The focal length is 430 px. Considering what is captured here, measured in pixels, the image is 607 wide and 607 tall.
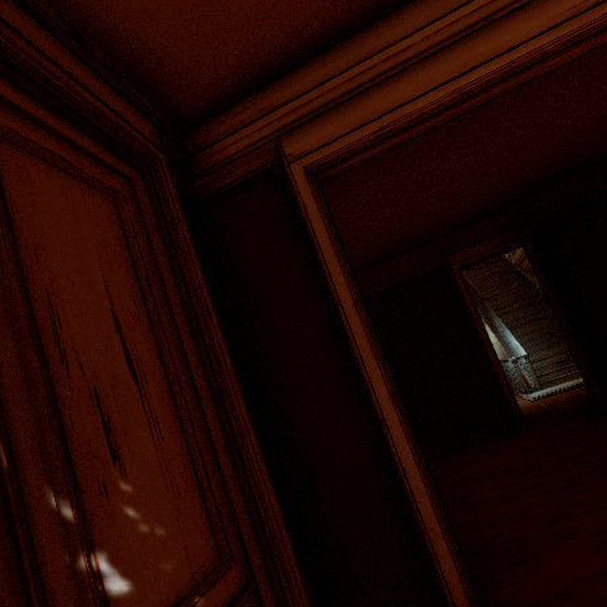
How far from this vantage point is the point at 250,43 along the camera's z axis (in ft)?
9.35

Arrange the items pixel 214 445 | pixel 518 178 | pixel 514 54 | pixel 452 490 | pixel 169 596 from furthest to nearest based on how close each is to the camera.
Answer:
pixel 518 178 → pixel 452 490 → pixel 514 54 → pixel 214 445 → pixel 169 596

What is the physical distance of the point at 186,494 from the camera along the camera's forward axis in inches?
68.6

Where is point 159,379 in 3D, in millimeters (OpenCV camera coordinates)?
(-655, 350, 1911)

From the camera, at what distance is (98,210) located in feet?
6.62

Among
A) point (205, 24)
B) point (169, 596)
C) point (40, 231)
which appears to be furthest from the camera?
point (205, 24)

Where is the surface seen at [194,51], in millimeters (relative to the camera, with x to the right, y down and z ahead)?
(-670, -1525, 2752)

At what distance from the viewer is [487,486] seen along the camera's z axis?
5.01 metres

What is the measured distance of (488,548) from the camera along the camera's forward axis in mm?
3417

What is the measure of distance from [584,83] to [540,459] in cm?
435

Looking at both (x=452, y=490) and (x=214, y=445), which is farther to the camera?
(x=452, y=490)

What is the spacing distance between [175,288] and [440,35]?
234 centimetres

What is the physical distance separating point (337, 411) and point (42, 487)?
199cm

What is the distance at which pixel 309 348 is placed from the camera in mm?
2963

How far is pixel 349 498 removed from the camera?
8.99 ft

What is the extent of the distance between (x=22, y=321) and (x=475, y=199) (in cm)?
715

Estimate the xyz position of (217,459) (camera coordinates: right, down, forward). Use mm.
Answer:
(-418, 758, 2001)

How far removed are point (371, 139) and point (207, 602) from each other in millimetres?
2804

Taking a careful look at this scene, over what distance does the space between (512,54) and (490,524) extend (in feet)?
12.5

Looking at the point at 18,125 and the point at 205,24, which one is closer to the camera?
the point at 18,125

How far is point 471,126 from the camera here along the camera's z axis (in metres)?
4.86

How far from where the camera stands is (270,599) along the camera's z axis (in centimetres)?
190

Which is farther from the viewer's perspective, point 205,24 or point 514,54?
point 514,54
